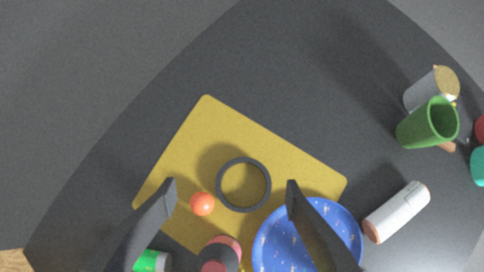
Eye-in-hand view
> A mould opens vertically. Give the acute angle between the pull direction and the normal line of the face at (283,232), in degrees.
0
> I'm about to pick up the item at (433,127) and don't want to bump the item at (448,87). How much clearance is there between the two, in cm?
0.6
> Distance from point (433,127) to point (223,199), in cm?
41.0
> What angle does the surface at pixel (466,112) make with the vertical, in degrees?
90
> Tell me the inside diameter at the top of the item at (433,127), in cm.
6.8
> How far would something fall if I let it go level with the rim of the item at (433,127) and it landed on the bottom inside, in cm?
11.3
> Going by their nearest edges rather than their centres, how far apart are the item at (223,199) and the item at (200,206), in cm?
0.9
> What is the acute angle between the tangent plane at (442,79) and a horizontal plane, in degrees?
1
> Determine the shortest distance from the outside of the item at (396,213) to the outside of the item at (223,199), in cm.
17.2
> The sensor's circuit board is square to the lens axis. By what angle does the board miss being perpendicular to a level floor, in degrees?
77
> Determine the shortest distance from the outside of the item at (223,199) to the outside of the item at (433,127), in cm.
26.1
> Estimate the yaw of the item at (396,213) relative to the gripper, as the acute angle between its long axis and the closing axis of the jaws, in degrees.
29
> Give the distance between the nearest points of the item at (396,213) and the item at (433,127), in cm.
6.1
